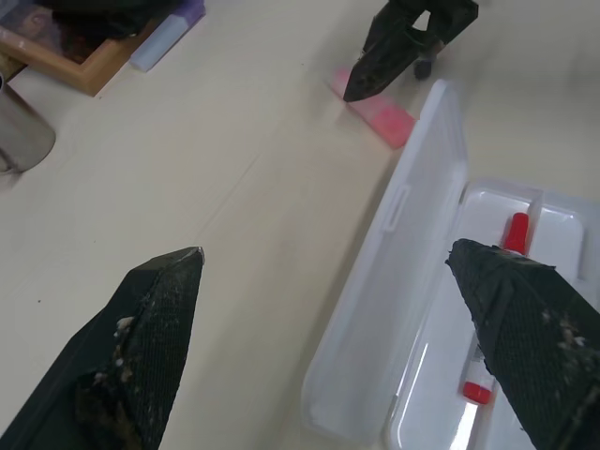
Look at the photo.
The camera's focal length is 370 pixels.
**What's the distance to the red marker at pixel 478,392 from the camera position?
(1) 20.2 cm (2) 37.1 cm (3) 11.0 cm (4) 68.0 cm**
(1)

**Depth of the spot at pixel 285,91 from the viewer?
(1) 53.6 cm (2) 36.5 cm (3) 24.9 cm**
(2)

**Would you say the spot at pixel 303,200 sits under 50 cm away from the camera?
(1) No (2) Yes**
(2)

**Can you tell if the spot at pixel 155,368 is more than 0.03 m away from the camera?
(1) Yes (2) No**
(1)

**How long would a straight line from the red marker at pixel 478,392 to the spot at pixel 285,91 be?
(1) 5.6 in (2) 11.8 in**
(2)

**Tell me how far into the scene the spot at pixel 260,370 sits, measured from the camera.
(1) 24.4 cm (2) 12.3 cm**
(1)

